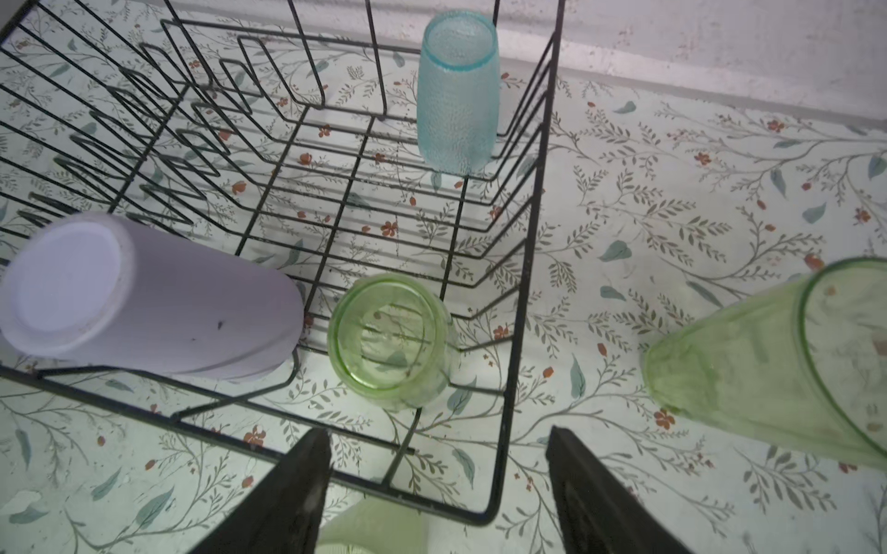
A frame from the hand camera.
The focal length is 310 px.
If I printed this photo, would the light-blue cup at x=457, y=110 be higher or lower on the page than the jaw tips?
Higher

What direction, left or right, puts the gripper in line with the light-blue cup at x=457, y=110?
Right

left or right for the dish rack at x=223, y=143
Left

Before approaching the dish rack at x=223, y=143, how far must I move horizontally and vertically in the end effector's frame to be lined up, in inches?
Left 9.5 in / up 1.9 in

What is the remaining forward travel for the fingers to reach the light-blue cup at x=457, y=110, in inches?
7.8 in

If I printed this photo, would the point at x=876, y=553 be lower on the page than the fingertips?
Yes

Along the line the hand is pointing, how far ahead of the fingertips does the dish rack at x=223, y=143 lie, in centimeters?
31.4 cm

